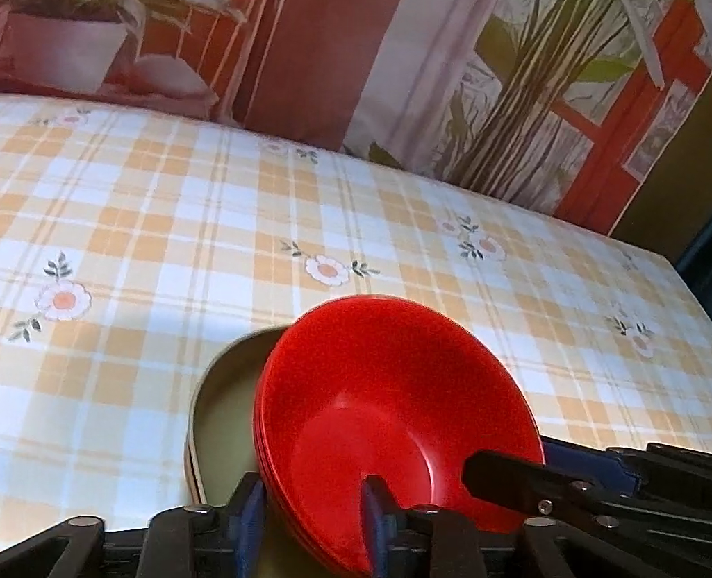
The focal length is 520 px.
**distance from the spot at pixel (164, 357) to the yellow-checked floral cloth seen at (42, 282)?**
I'd say 0.084 m.

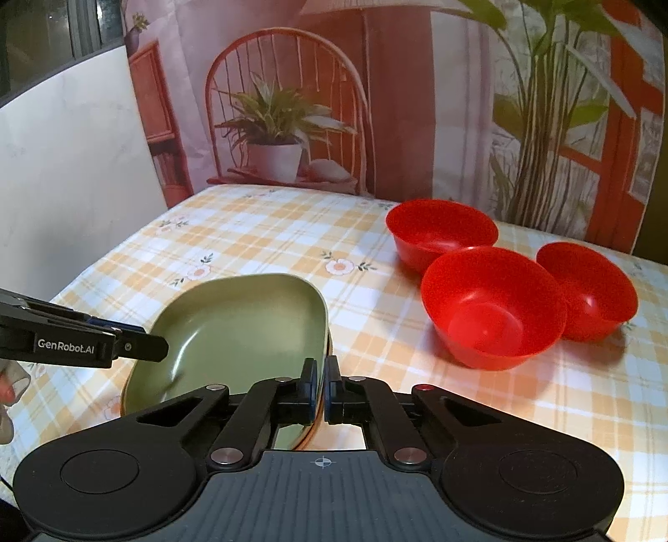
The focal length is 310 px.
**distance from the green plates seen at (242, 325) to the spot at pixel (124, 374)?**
I'd say 0.155 m.

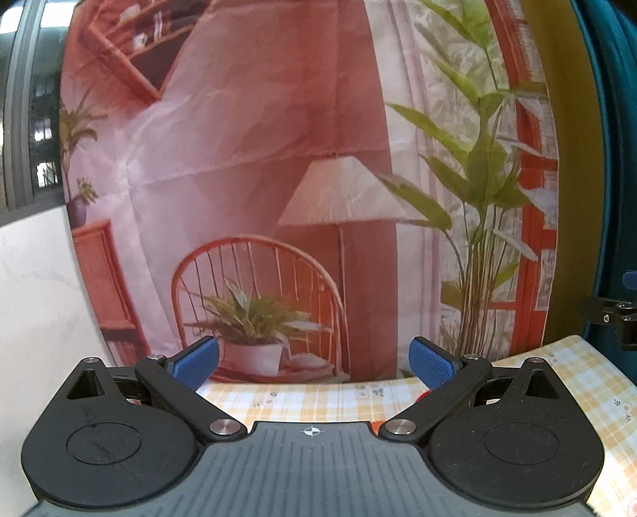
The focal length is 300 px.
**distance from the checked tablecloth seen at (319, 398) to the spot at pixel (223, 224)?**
I'd say 0.377 m.

